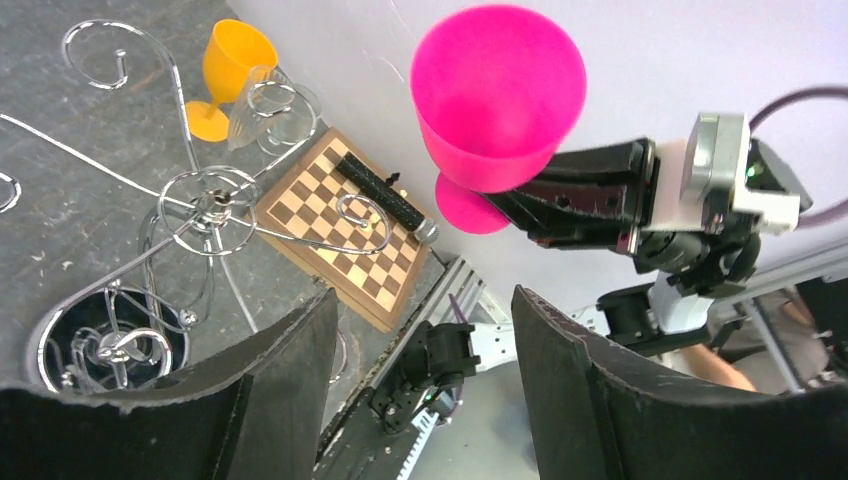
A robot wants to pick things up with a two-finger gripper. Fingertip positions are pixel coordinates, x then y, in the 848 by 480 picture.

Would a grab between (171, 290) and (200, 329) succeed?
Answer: No

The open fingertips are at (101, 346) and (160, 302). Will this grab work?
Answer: No

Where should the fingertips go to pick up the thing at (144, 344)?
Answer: [[132, 318], [171, 375]]

